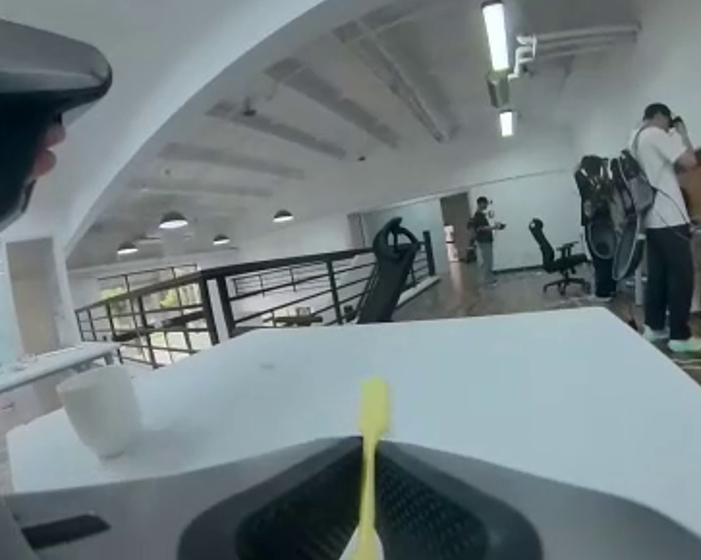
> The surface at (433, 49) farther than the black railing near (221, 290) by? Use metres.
Approximately 0.90 m.
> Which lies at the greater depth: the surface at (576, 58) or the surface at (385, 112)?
The surface at (385, 112).
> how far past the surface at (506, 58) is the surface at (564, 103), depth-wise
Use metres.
Approximately 1.16 m.
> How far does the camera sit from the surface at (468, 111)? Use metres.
Approximately 4.38 m.
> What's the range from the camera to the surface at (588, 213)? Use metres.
Approximately 2.24 m.
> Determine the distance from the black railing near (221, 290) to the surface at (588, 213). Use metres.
Approximately 3.25 m.
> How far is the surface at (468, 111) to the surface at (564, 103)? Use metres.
Approximately 1.59 m.
